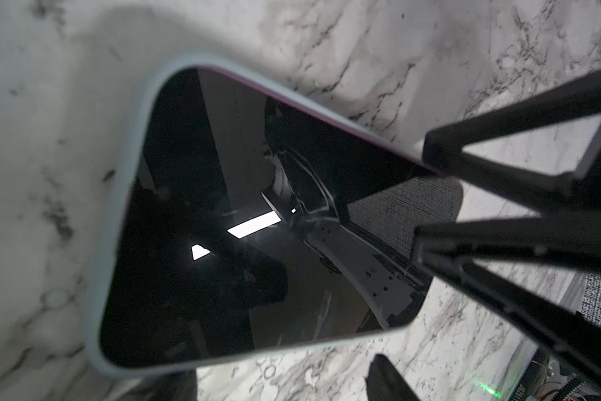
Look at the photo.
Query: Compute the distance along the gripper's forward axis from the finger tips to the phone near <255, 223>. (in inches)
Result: 0.6 inches
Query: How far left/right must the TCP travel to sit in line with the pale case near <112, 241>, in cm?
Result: left: 3.6 centimeters
